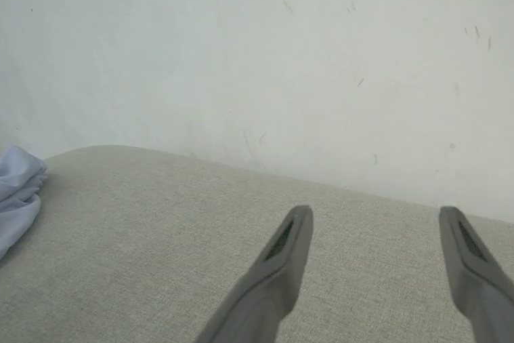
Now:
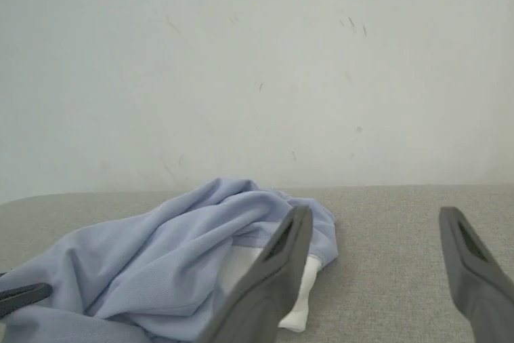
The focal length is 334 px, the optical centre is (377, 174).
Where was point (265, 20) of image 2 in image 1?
[382, 14]
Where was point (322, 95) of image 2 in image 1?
[421, 103]
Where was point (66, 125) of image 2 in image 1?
[161, 82]
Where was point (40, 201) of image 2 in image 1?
[125, 153]
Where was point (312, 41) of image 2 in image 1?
[426, 45]
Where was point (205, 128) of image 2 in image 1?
[292, 112]
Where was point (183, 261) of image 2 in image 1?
hidden
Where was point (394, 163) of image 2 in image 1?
[480, 190]
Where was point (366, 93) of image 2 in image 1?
[471, 110]
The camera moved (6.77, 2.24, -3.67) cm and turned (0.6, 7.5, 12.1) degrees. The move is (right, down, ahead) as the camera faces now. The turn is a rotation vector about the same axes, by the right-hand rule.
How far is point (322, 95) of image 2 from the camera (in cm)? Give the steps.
Match in image 1: (421, 103)
Lens distortion: small
Corrected for the turn = (421, 103) rotated by (-0.6, -7.5, -12.1) degrees = (362, 104)
Disparity in x = 362 - 322 = 40 px
Pixels from centre = 362 - 377 = -15 px
Depth = (focal length * move right - pixels from centre * move ahead) / disparity = (334 * 6.77 - (-15) * (-3.67)) / 40 = (2261.18 - 55.05) / 40 = 2206.13 / 40 = 55.2 cm
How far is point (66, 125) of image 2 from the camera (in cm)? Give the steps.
Match in image 1: (161, 82)
Lens distortion: too large to triangulate
Depth ~ 62.3 cm
